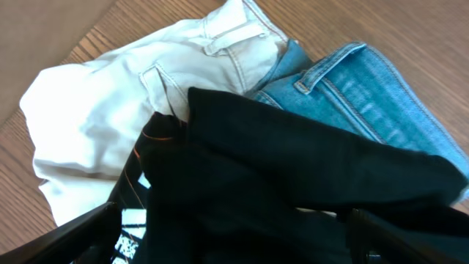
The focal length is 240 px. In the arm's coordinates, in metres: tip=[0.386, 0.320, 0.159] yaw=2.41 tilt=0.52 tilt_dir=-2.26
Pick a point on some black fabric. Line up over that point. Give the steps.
Black fabric: pixel (258, 162)
Spot straight below the gripper: (234, 199)
Error right in the picture ≈ 0.013 m
Error up in the picture ≈ 0.018 m
Picture right, in the arm's axes = (cos(yaw), sin(yaw)) = (cos(2.41), sin(2.41)) = (-0.744, 0.668)
Picture up, in the arm's axes = (-sin(yaw), cos(yaw)) = (-0.668, -0.744)
Move = error right × picture right + error up × picture up = 0.013 × (-0.744, 0.668) + 0.018 × (-0.668, -0.744) = (-0.022, -0.005) m
Target = tip + move = (0.386, 0.320) + (-0.022, -0.005) = (0.364, 0.315) m
Length of the move = √((-0.022)² + (-0.005)²) = 0.023 m
Lined up to begin with (within 0.02 m)? 0.023 ≥ 0.02, so no
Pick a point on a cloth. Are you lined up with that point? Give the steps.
Cloth: pixel (90, 103)
Spot straight below the gripper: (234, 199)
Error right in the picture ≈ -0.126 m
Error up in the picture ≈ 0.064 m
Picture right, in the arm's axes = (cos(yaw), sin(yaw)) = (cos(2.41), sin(2.41)) = (-0.744, 0.668)
Picture up, in the arm's axes = (-sin(yaw), cos(yaw)) = (-0.668, -0.744)
Move = error right × picture right + error up × picture up = -0.126 × (-0.744, 0.668) + 0.064 × (-0.668, -0.744) = (0.051, -0.132) m
Target = tip + move = (0.386, 0.320) + (0.051, -0.132) = (0.437, 0.188) m
Length of the move = √(0.051² + (-0.132)²) = 0.142 m
Lined up (within 0.02 m)? 0.142 ≥ 0.02, so no
